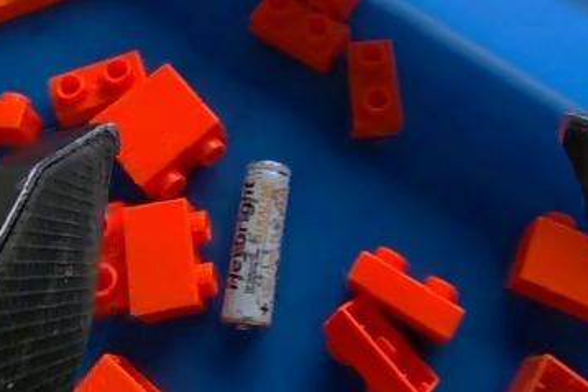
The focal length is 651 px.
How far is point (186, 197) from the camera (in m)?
0.193
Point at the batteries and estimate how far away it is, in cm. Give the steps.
Position in the image: (256, 243)
Edge pixels: (244, 326), (272, 161)
Apparent span = √((272 - 244)² + (326 - 161)²) = 167 px
True span ≈ 4.5 cm
Depth = focal length × true span / apparent span = 651 × 4.5 / 167 = 17.5 cm
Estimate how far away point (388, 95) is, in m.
0.194
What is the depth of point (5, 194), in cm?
7.0
